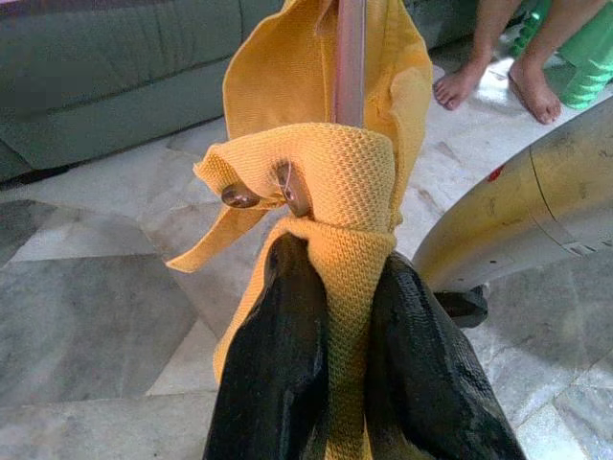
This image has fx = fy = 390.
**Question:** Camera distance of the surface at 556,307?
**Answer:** 82.1 centimetres

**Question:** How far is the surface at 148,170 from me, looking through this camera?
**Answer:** 100.0 centimetres

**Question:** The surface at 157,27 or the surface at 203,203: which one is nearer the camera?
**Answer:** the surface at 157,27

